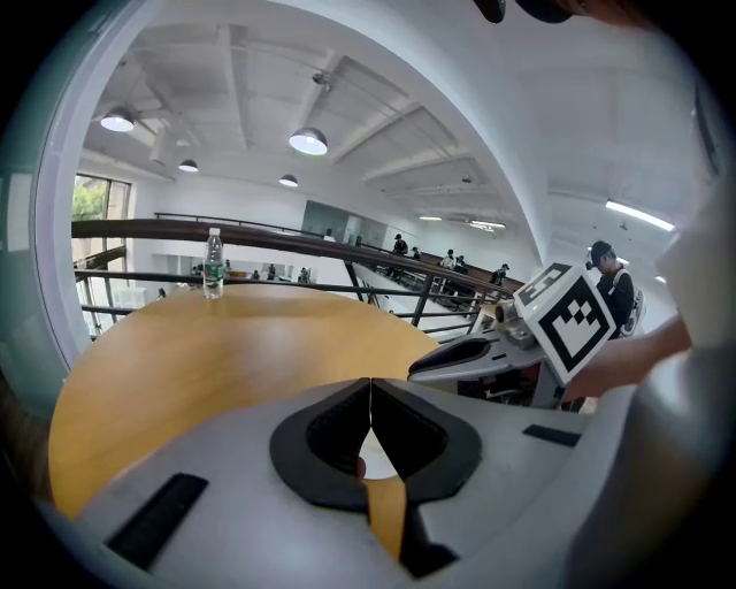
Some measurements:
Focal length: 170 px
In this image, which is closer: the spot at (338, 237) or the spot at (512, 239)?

The spot at (512, 239).

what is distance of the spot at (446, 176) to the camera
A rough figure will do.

Approx. 4.2 meters.

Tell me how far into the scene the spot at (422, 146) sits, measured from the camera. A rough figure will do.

Approx. 3.5 meters.

